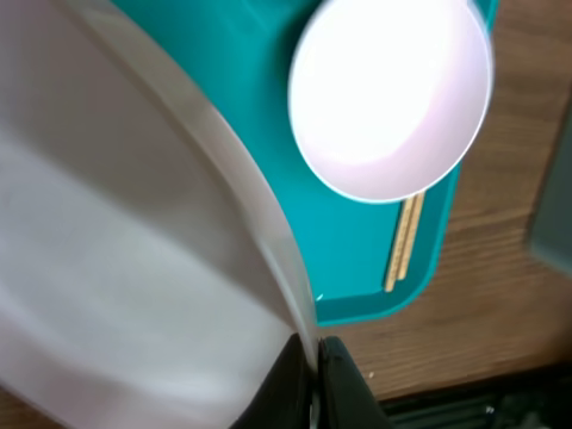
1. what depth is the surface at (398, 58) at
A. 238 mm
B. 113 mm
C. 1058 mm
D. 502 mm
A
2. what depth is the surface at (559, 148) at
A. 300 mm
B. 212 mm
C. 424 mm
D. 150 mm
A
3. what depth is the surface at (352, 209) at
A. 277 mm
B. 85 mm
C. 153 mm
A
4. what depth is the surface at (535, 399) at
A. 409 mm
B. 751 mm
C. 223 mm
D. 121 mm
A
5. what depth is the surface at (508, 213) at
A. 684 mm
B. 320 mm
B
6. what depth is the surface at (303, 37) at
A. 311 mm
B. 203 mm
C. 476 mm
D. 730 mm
B
